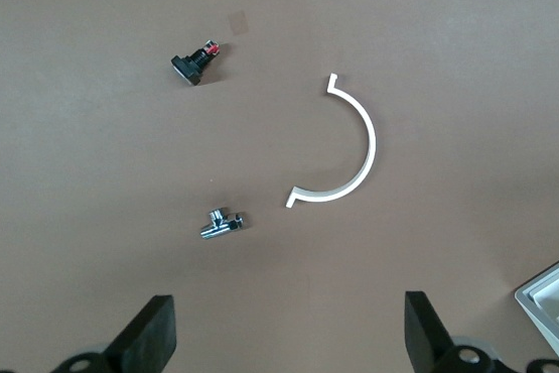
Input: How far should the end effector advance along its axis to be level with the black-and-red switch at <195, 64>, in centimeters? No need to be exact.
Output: 36 centimeters
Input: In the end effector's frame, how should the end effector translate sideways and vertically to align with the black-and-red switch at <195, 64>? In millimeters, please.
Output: 149 millimeters left / 150 millimeters up
